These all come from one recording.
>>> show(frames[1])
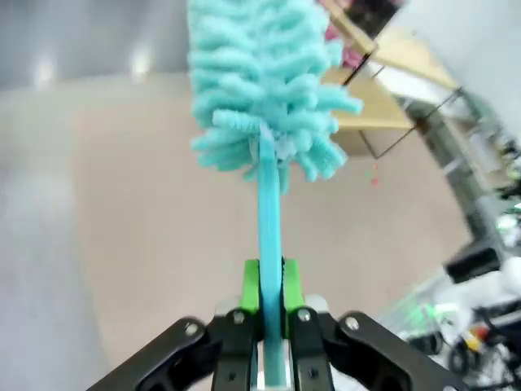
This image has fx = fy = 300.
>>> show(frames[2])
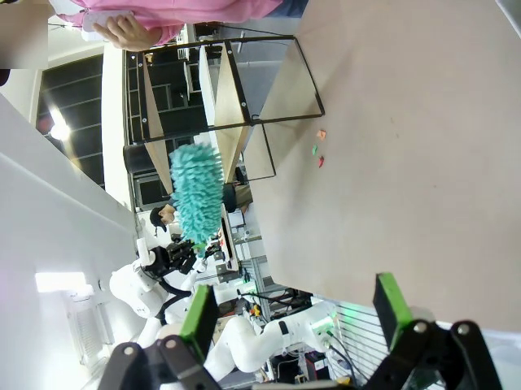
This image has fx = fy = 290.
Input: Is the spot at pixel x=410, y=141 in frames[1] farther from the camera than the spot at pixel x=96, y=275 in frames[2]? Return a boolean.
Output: false
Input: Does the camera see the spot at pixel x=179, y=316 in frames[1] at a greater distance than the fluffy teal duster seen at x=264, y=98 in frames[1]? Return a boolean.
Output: true
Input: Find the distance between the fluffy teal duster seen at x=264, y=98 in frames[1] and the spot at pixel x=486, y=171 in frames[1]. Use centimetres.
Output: roughly 223.4 centimeters
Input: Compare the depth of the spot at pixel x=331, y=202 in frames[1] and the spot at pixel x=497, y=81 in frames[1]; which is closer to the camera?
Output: the spot at pixel x=331, y=202 in frames[1]
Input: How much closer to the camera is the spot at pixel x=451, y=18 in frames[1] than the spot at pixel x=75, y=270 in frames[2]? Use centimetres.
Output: 67.8 centimeters
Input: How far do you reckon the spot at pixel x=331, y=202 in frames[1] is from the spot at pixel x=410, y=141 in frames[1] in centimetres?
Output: roughly 57.7 centimeters
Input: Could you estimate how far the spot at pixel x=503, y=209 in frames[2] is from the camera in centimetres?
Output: roughly 21.6 centimeters
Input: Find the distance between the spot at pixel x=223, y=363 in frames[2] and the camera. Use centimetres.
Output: roughly 95.0 centimeters
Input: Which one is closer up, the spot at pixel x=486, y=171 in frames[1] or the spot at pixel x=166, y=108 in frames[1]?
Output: the spot at pixel x=166, y=108 in frames[1]
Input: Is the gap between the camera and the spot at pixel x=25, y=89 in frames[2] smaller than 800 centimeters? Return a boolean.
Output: true
